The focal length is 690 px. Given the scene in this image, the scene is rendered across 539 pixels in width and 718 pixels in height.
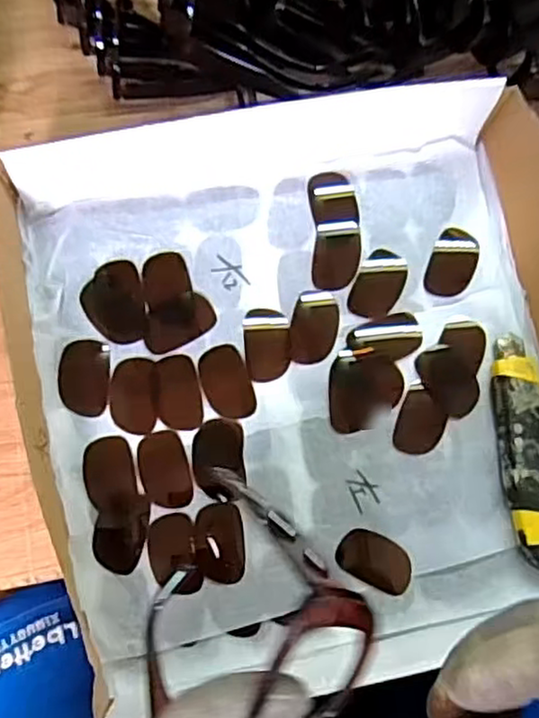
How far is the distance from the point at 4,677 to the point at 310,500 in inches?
8.95

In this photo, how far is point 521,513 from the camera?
43.5cm

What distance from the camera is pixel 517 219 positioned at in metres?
0.487

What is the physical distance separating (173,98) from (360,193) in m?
0.151

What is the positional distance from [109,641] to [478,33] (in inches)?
17.94

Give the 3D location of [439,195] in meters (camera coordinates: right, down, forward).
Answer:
(0.120, -0.113, 0.504)

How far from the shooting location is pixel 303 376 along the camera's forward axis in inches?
18.37

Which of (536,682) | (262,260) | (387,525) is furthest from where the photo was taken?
(262,260)

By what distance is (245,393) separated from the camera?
0.456m

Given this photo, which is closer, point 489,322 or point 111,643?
point 111,643

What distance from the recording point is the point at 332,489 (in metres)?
0.446

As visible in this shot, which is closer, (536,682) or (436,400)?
(536,682)

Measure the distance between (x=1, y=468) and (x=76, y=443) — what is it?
6.3 centimetres

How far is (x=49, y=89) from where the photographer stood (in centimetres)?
52.0

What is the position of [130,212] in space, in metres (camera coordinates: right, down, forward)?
(-0.093, -0.096, 0.475)

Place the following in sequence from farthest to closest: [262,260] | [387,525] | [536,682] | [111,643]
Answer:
[262,260]
[387,525]
[111,643]
[536,682]

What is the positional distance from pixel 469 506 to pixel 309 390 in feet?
0.424

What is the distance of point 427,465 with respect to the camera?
0.449 meters

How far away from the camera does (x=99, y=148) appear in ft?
1.563

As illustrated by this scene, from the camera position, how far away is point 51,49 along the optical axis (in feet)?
1.724

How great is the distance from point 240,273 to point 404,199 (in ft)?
0.423

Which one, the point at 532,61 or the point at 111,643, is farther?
the point at 532,61

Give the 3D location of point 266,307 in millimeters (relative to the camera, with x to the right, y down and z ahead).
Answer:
(-2, -34, 477)
